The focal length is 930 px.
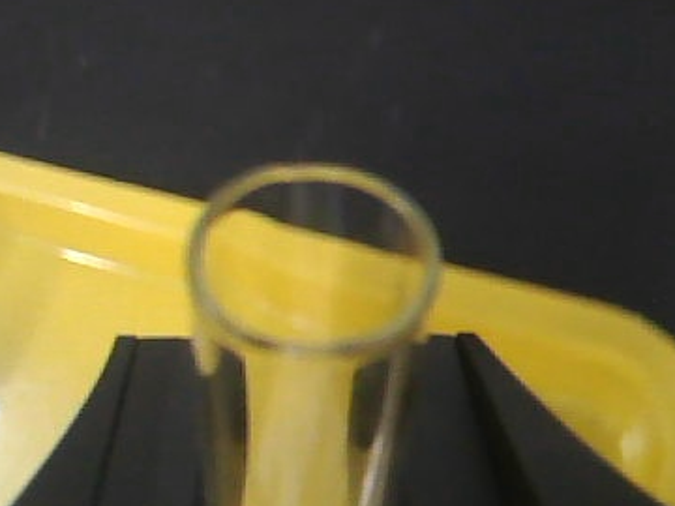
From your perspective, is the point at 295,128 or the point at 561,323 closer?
the point at 561,323

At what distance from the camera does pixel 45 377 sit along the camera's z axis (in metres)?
0.34

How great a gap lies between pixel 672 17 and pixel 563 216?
0.268ft

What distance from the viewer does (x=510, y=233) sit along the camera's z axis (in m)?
0.30

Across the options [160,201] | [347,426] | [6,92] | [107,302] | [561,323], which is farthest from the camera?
[6,92]

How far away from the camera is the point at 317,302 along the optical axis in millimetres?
105

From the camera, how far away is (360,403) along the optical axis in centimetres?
9.3

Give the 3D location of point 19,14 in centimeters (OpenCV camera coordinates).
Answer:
(-15.0, -11.3, 42.4)

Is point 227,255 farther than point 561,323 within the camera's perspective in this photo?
No

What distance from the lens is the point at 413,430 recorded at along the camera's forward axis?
0.10 m

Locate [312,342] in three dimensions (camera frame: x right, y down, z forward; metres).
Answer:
(-0.002, 0.008, 0.086)

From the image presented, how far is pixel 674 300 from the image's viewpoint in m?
0.28

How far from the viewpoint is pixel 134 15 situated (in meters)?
0.40

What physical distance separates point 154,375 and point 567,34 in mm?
262

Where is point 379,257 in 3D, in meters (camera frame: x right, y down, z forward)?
(0.005, 0.000, 0.103)

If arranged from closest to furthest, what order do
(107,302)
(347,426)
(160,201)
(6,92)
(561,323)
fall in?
(347,426)
(561,323)
(160,201)
(107,302)
(6,92)

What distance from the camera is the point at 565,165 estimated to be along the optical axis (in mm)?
306

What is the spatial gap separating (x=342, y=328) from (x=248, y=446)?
15 mm

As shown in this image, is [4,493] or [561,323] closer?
[561,323]

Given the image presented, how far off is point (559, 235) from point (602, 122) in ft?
0.14

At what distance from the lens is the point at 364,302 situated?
0.10 m

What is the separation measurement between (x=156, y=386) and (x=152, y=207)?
0.23m
